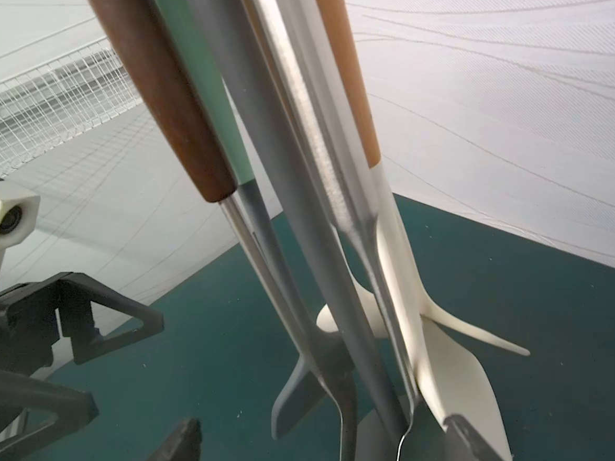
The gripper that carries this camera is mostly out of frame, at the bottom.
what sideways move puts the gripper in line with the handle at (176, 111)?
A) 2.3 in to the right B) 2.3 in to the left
B

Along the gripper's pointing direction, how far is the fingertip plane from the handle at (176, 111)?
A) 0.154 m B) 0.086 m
B

